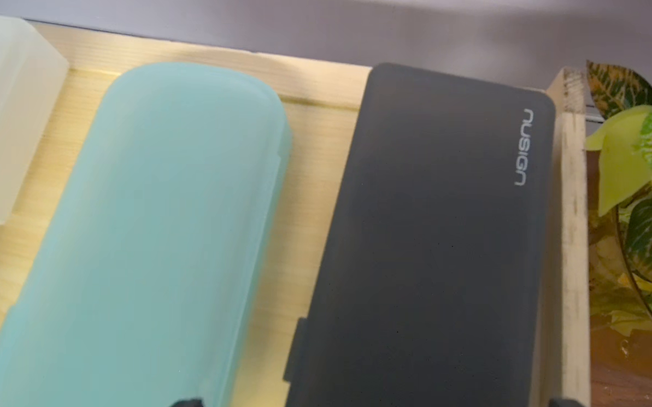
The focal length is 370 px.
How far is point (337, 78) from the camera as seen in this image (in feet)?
0.552

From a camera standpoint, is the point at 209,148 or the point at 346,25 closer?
the point at 209,148

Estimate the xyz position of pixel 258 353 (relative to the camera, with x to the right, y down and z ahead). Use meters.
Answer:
(-0.024, 0.052, 0.137)

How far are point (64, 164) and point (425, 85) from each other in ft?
0.536

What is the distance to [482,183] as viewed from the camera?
0.434 ft

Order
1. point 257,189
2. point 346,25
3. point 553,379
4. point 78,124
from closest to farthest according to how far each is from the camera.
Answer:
point 553,379 → point 257,189 → point 78,124 → point 346,25

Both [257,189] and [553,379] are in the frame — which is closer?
[553,379]

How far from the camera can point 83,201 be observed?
0.153m

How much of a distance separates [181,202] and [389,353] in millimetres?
95

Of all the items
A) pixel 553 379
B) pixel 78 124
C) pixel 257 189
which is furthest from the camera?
pixel 78 124

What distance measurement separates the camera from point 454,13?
311 mm

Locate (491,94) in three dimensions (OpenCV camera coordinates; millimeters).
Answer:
(67, -41, 143)

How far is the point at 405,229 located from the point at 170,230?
0.089 m

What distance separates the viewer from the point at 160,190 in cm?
15.2

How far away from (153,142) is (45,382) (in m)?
0.088

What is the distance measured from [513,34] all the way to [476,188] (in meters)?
0.250

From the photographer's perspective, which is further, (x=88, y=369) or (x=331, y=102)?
(x=331, y=102)

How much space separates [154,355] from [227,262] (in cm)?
3.8

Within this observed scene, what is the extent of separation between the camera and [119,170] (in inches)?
6.13

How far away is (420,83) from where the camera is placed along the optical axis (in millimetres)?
149

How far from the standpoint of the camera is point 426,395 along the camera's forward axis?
112 mm

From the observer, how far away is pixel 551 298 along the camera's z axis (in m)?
0.126

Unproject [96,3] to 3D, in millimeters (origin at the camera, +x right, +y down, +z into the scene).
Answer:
(-223, -183, 384)
